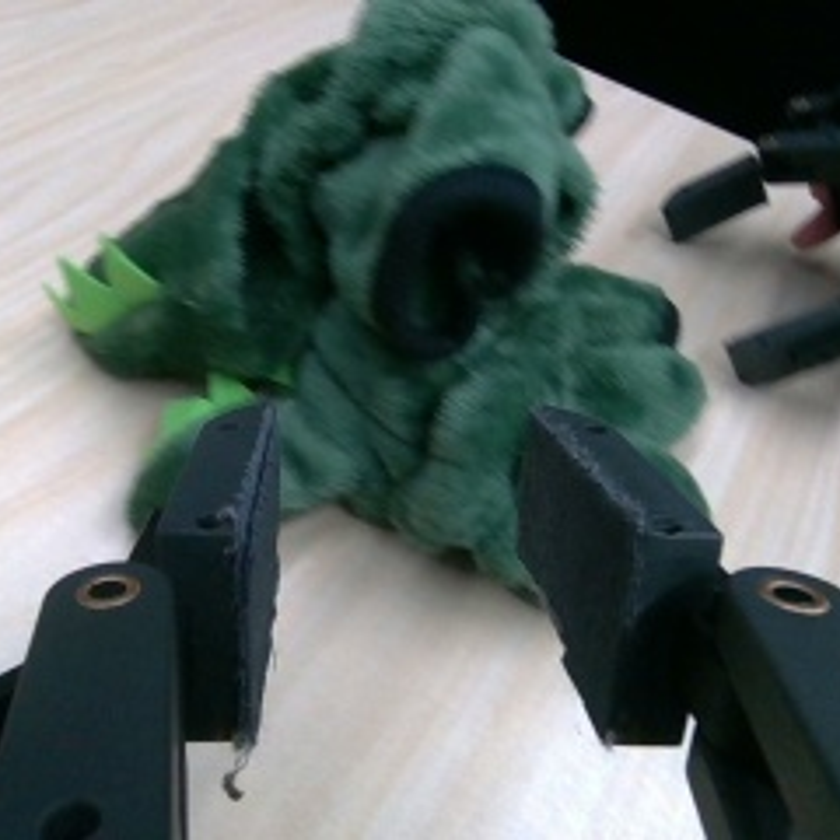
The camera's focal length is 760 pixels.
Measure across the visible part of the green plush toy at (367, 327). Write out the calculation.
Real size ≈ 12.8 cm
Opposite edges: (268, 81), (459, 552)
Size in the image = √((459 - 268)² + (552 - 81)²) = 508 px
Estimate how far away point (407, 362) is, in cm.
19.1
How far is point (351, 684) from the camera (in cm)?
18.5
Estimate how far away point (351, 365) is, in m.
0.197
